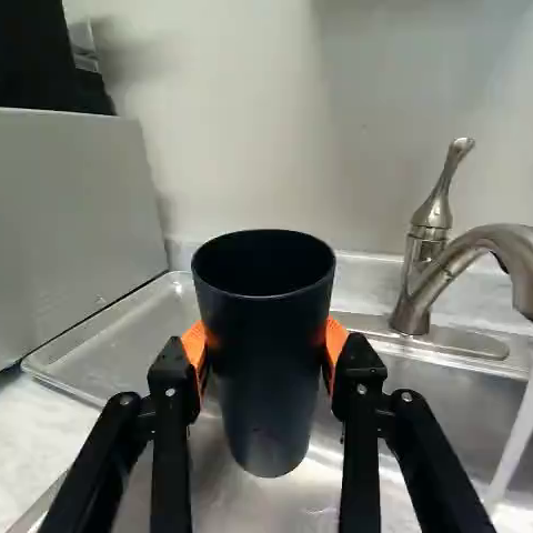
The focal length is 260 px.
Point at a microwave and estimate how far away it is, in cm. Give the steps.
Pixel: (31, 212)
Opposite edges: (33, 110), (33, 349)
Size in pixels = 349 - 110 = 239 px
Actual size ≈ 30.5 cm
Distance = focal length * actual size / size in pixels = 260 * 30.5 / 239 = 33.2 cm
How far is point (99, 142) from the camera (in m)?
0.399
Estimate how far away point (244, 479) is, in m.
0.417
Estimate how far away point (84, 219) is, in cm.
39.7
